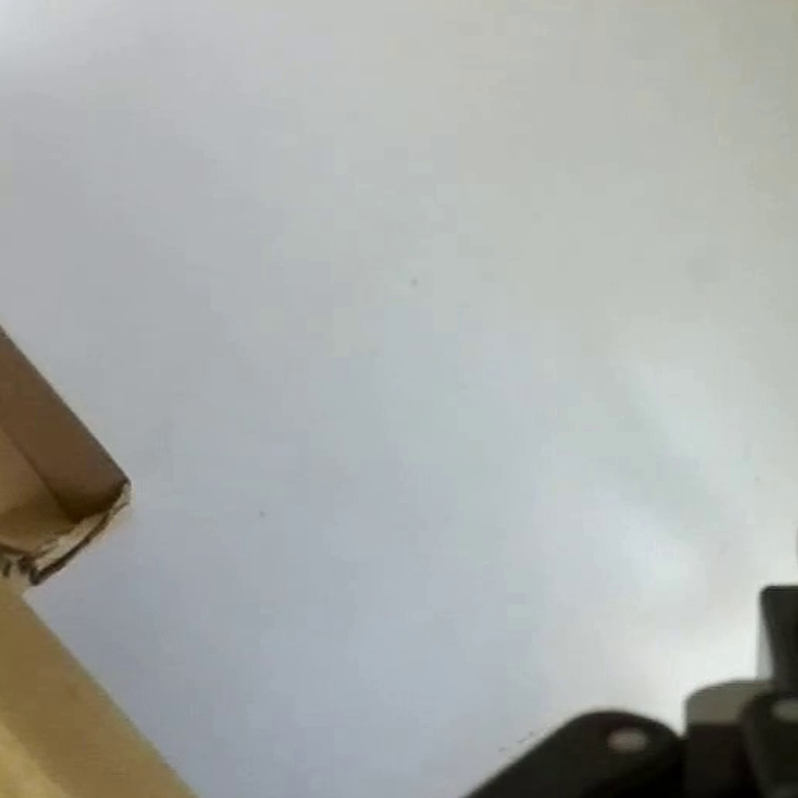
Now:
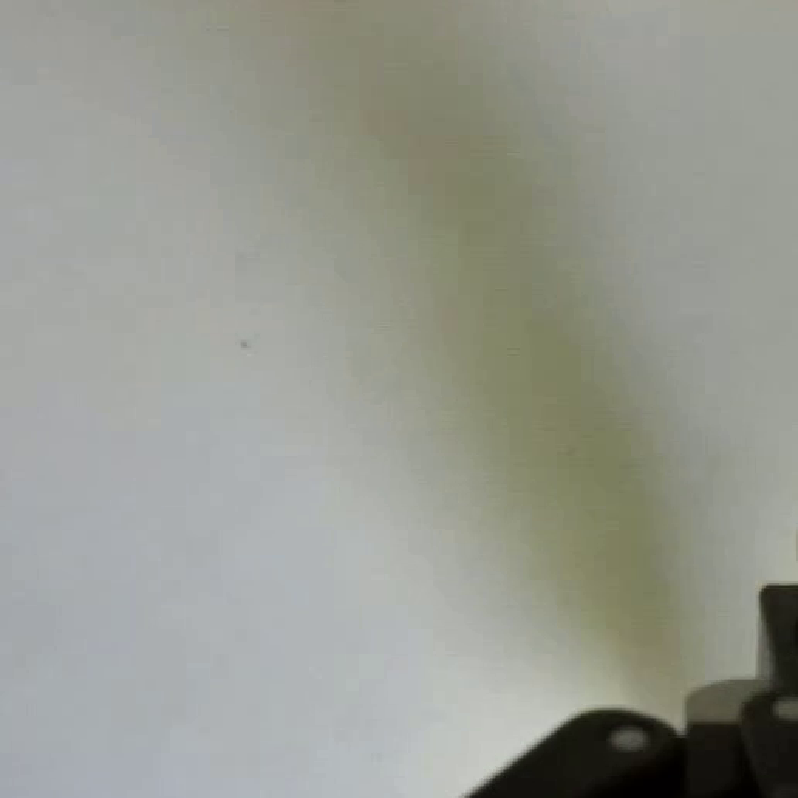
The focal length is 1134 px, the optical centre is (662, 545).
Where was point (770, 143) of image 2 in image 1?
[669, 69]
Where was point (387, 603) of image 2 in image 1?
[528, 417]
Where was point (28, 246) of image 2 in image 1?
[289, 261]
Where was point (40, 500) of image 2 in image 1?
[325, 405]
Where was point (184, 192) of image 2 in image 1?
[359, 205]
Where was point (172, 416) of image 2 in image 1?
[382, 335]
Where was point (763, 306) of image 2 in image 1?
[696, 167]
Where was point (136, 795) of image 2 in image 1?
[416, 579]
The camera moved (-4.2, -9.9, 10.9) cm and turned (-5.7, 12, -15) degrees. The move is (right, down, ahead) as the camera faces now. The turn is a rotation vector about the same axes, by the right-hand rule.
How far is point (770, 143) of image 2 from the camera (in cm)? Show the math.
In image 1: (669, 69)
Lens distortion: small
With the camera's turn undone = (669, 69) rotated by (5.7, -12, 15) degrees = (573, -87)
Shift in y = -87 − 143 = -230 px
Pixels from centre = -87 − 545 = -632 px
Depth = (focal length × move down − pixels from centre × move ahead) / shift = (1134 × (-9.9) − (-632) × 10.9) / (-230) = (-11226.6 − (-6888.8)) / (-230) = -4337.8 / (-230) = 18.9 cm
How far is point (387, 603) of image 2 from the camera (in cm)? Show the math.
In image 1: (528, 417)
Lens distortion: small
With the camera's turn undone = (528, 417) rotated by (5.7, -12, 15) degrees = (332, 229)
Shift in y = 229 − 603 = -374 px
Pixels from centre = 229 − 545 = -316 px
Depth = (focal length × move down − pixels from centre × move ahead) / shift = (1134 × (-9.9) − (-316) × 10.9) / (-374) = (-11226.6 − (-3444.4)) / (-374) = -7782.2 / (-374) = 20.8 cm
